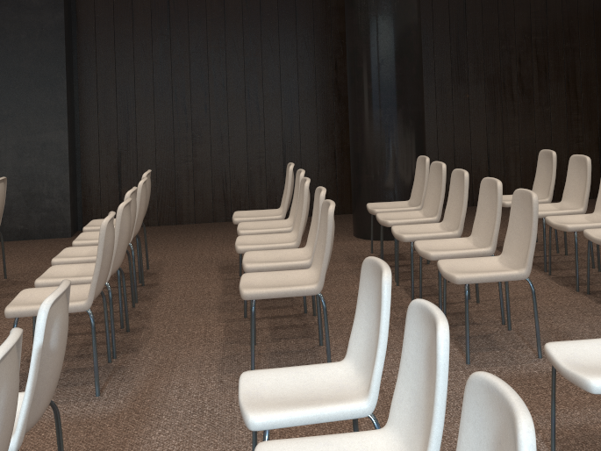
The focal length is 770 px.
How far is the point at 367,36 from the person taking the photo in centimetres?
750

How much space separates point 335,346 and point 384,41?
370 centimetres

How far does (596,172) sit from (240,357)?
6.66 meters

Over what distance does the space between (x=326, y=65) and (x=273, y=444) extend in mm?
7167

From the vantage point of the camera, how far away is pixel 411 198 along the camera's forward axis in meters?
7.16

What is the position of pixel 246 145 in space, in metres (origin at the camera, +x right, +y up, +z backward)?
(-0.64, 0.96, -9.26)

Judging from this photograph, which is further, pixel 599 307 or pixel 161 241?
pixel 161 241

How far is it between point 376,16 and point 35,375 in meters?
5.65

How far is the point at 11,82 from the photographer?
848 centimetres

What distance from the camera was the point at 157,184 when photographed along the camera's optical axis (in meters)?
9.22

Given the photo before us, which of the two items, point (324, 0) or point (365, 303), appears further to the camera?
point (324, 0)

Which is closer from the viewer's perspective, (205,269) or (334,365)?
(334,365)

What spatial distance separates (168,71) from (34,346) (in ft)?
22.3

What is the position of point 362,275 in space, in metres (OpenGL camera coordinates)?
(0.24, -0.19, -3.06)

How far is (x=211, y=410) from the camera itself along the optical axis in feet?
13.2

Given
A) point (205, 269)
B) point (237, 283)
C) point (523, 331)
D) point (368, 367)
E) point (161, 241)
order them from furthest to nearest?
1. point (161, 241)
2. point (205, 269)
3. point (237, 283)
4. point (523, 331)
5. point (368, 367)

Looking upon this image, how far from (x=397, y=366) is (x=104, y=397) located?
1.55 metres

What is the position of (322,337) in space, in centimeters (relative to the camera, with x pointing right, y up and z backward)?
(14, -66, -483)

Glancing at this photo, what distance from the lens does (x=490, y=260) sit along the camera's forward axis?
4732 mm

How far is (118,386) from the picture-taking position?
4382 millimetres

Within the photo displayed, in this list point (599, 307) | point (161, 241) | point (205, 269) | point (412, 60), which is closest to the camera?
point (599, 307)

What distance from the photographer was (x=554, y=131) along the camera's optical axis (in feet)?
31.5

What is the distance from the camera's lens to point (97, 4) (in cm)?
879
